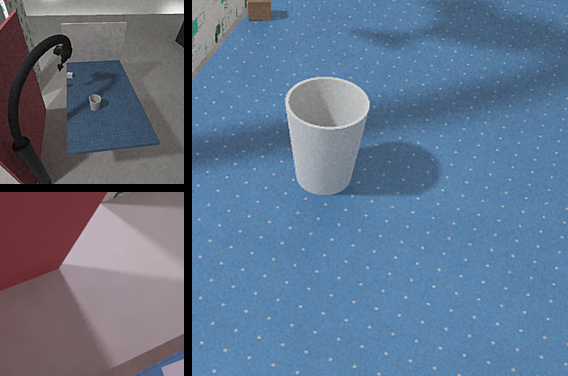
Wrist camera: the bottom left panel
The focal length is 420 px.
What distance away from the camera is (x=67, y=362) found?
108.6 centimetres

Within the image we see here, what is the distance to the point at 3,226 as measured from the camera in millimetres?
746

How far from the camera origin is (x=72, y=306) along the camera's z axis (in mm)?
1148

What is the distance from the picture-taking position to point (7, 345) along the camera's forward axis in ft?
3.441

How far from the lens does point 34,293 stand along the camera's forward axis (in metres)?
1.126

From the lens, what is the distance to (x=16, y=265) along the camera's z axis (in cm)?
97.6

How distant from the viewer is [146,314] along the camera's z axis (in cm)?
121.6

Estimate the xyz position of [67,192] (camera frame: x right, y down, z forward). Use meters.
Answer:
(-0.044, -0.162, 0.749)

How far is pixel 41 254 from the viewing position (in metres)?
0.990

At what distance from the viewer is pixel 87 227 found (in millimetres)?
1258

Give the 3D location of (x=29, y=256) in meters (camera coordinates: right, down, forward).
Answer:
(-0.144, -0.064, 0.958)
